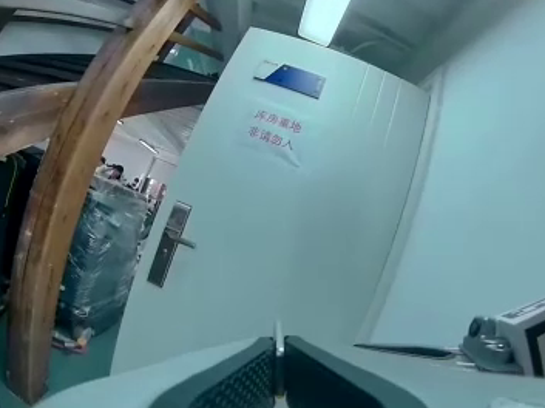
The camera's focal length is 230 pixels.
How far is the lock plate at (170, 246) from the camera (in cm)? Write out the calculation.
Actual span ~ 32.2 cm
Opposite edges: (162, 286), (189, 205)
Span in the image = sqrt((189 - 162)**2 + (286 - 205)**2) = 85 px
Depth = focal length * actual span / span in the image = 230 * 32.2 / 85 = 87.1 cm
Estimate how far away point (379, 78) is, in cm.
83.8
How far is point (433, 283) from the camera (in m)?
0.56
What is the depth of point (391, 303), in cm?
69.8
